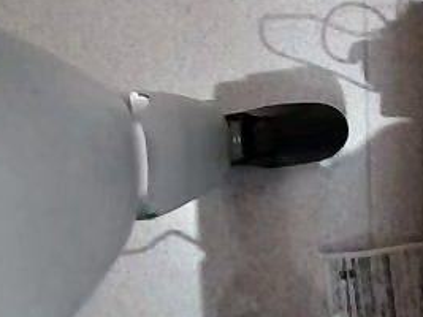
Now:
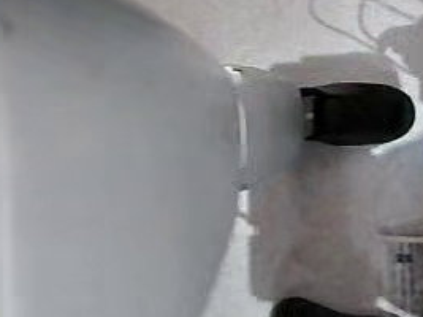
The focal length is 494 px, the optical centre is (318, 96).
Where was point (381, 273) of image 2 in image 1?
[325, 292]
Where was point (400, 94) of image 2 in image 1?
[333, 111]
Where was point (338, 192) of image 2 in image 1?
[277, 215]
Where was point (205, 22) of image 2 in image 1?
[128, 55]
